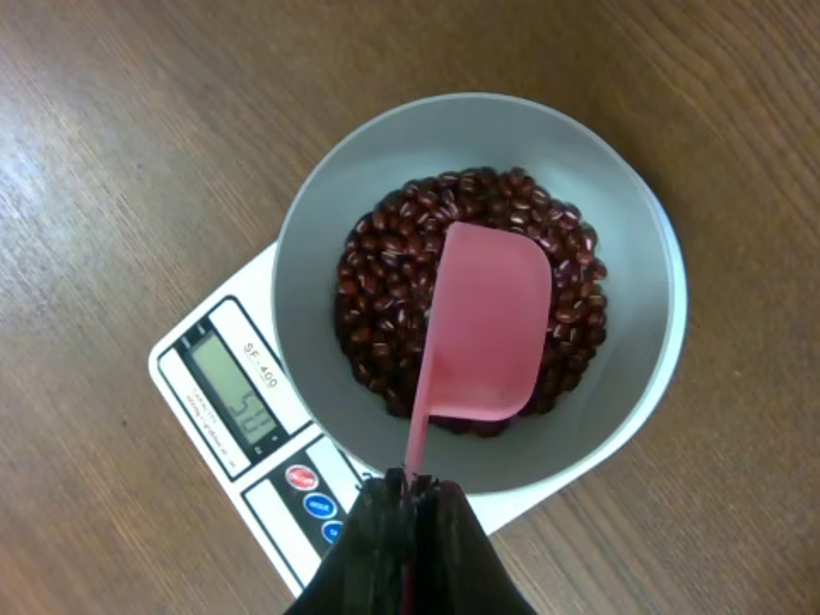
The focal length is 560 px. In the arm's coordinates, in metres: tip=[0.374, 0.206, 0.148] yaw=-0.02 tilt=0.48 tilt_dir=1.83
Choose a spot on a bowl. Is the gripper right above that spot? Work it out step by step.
Bowl: pixel (455, 130)
Going straight down, the gripper lands at: (463, 413)
Gap right in the picture ≈ -0.002 m
Gap up in the picture ≈ 0.094 m
Picture right, in the arm's axes = (cos(yaw), sin(yaw)) = (cos(-0.02), sin(-0.02)) = (1.000, -0.020)
Picture up, in the arm's axes = (-sin(yaw), cos(yaw)) = (0.020, 1.000)
Move = gap right × picture right + gap up × picture up = -0.002 × (1.000, -0.020) + 0.094 × (0.020, 1.000) = (0.000, 0.094) m
Goal = tip + move = (0.374, 0.206) + (0.000, 0.094) = (0.374, 0.300) m
Distance to move = √(0.000² + 0.094²) = 0.094 m
Lined up (within 0.02 m)? 0.094 ≥ 0.02, so no
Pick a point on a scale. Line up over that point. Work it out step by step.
Scale: pixel (287, 477)
Going straight down, the gripper lands at: (463, 413)
Gap right in the picture ≈ -0.079 m
Gap up in the picture ≈ -0.038 m
Picture right, in the arm's axes = (cos(yaw), sin(yaw)) = (cos(-0.02), sin(-0.02)) = (1.000, -0.020)
Picture up, in the arm's axes = (-sin(yaw), cos(yaw)) = (0.020, 1.000)
Move = gap right × picture right + gap up × picture up = -0.079 × (1.000, -0.020) + (-0.038) × (0.020, 1.000) = (-0.080, -0.036) m
Goal = tip + move = (0.374, 0.206) + (-0.080, -0.036) = (0.294, 0.170) m
Distance to move = √((-0.080)² + (-0.036)²) = 0.088 m
Already lined up (within 0.02 m)? 0.088 ≥ 0.02, so no
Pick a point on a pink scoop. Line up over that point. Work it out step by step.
Pink scoop: pixel (492, 282)
Going straight down, the gripper lands at: (463, 413)
Gap right in the picture ≈ 0.012 m
Gap up in the picture ≈ 0.040 m
Picture right, in the arm's axes = (cos(yaw), sin(yaw)) = (cos(-0.02), sin(-0.02)) = (1.000, -0.020)
Picture up, in the arm's axes = (-sin(yaw), cos(yaw)) = (0.020, 1.000)
Move = gap right × picture right + gap up × picture up = 0.012 × (1.000, -0.020) + 0.040 × (0.020, 1.000) = (0.013, 0.040) m
Goal = tip + move = (0.374, 0.206) + (0.013, 0.040) = (0.387, 0.246) m
Distance to move = √(0.013² + 0.040²) = 0.042 m
Already lined up (within 0.02 m)? 0.042 ≥ 0.02, so no
